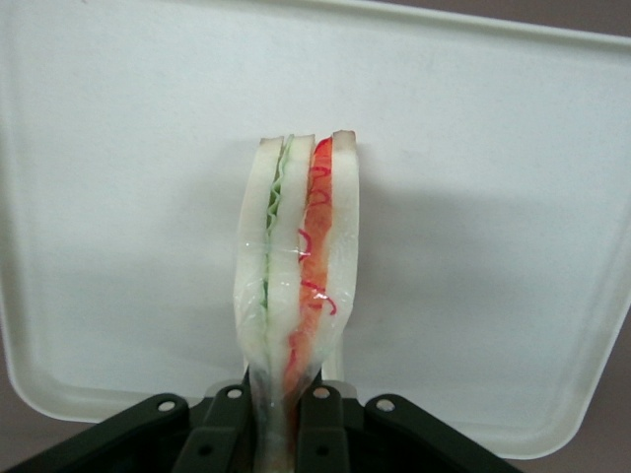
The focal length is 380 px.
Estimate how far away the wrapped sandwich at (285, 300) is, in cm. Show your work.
True size ≈ 4.5 cm
Edges: (232, 296), (352, 306)
Apparent size = sqrt((352 - 232)^2 + (306 - 296)^2) = 120 px
Distance = focal length * true size / apparent size = 380 * 4.5 / 120 = 14.2 cm
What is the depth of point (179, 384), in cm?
25.9
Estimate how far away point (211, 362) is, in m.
0.253
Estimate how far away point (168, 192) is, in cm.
21.9
